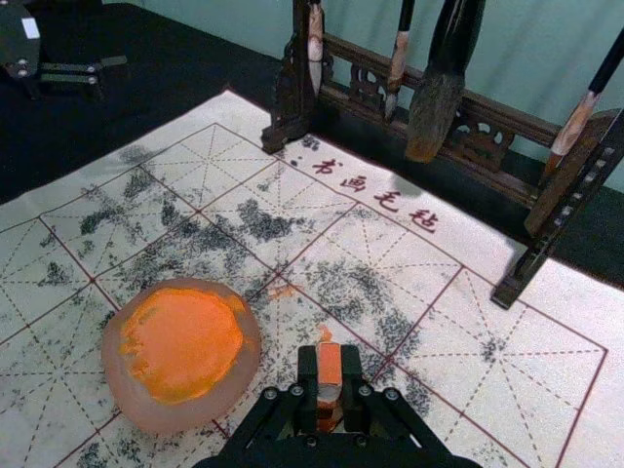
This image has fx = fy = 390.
Q: Can you tell how far the orange dish near (180, 348) is from the camera?
A. 23.5 centimeters
B. 11.4 centimeters
A: A. 23.5 centimeters
Q: How wide should I open the fingers to get around the orange dish near (180, 348)?
A. 13.8 centimeters
B. 9.1 centimeters
C. 4.0 centimeters
D. 6.1 centimeters
A: B. 9.1 centimeters
